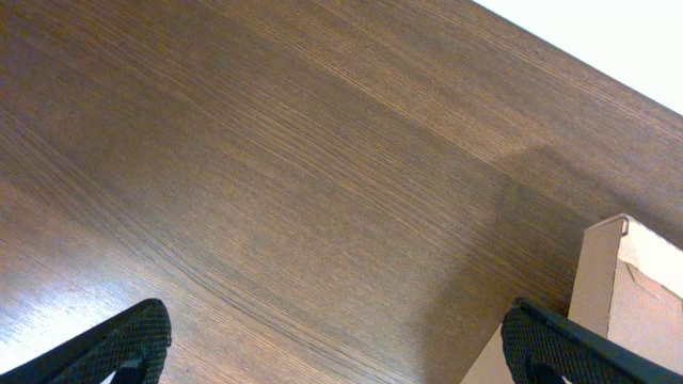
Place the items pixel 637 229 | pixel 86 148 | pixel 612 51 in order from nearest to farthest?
pixel 637 229 → pixel 612 51 → pixel 86 148

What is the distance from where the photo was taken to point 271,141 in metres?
0.372

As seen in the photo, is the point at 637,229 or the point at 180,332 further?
the point at 180,332

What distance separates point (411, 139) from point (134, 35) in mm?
323

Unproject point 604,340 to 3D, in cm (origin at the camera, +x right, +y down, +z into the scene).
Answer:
(5.2, 2.9, 6.8)

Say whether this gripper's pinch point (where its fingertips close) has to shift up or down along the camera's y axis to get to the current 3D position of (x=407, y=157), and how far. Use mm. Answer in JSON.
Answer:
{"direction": "up", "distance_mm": 72}

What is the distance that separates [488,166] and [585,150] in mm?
109

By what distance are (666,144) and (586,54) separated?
133mm

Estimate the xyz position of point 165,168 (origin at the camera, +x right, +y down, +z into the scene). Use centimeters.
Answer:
(-19.1, -2.7, 37.0)

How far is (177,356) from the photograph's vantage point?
1.187 ft

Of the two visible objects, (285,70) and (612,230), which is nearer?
(612,230)

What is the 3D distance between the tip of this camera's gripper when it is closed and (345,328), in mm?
290

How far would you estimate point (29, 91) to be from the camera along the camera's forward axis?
0.374m

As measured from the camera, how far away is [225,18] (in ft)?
1.241

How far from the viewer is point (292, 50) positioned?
37.7 cm

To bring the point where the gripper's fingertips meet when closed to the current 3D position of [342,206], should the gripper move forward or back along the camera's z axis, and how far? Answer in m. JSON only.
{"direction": "forward", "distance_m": 0.274}

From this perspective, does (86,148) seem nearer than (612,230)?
No

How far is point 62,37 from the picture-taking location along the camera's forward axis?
37.7 centimetres

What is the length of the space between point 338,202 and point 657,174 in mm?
348

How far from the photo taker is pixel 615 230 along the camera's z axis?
30.1 cm

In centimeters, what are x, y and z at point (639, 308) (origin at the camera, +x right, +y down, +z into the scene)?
(26.7, 10.4, 30.8)

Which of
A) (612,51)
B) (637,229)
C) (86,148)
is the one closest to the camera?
(637,229)

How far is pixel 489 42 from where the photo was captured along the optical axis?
1.240ft

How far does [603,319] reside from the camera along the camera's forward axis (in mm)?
250

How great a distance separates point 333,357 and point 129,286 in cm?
22.9

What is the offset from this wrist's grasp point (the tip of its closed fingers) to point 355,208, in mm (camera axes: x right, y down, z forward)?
(14, -17, 274)

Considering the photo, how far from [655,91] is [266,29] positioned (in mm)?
421
